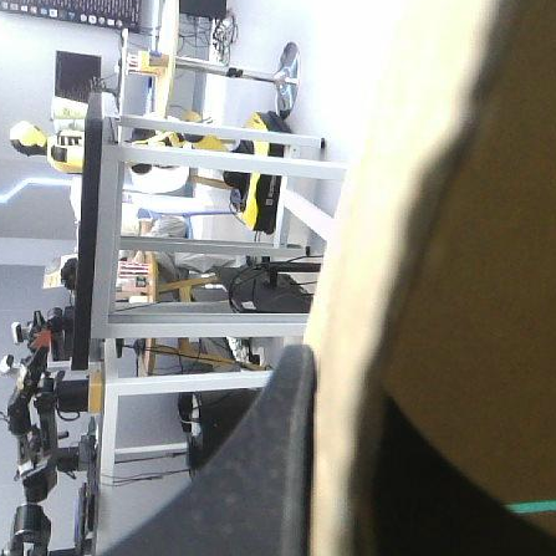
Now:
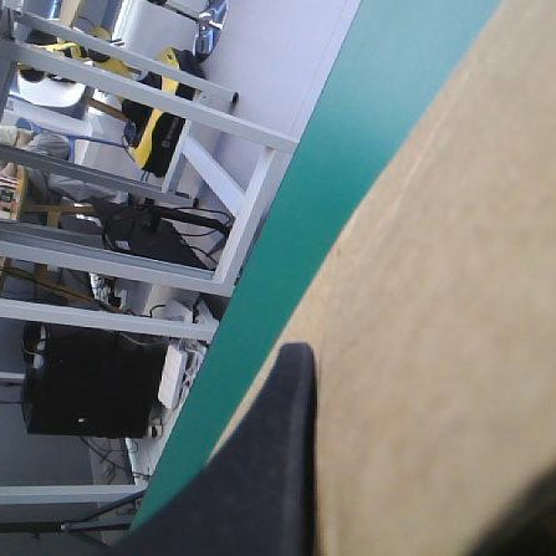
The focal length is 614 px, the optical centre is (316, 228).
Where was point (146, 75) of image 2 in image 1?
[239, 143]
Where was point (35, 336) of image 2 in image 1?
[189, 406]
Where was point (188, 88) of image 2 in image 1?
[278, 146]
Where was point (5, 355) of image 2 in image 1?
[166, 427]
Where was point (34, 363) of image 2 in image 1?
[192, 431]
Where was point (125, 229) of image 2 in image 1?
[247, 290]
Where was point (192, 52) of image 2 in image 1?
[275, 112]
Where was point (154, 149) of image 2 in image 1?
[260, 209]
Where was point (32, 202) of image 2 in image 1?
[164, 282]
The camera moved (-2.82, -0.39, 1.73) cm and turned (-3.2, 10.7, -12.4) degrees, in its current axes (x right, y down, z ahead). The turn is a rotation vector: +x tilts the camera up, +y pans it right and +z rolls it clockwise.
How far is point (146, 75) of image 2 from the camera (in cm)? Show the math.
Match in image 1: (239, 143)
Lens distortion: small
Without the rotation = (239, 143) rotated by (3.2, -10.7, 12.4) degrees = (143, 76)
Parallax in x = 143 - 146 = -3 px, too small to triangulate
Depth ~ 324.9 cm
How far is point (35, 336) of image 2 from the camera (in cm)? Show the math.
Match in image 1: (189, 406)
Lens distortion: small
Without the rotation = (189, 406) rotated by (3.2, -10.7, 12.4) degrees = (32, 334)
Parallax in x = 32 - 35 = -3 px, too small to triangulate
Depth ~ 226.6 cm
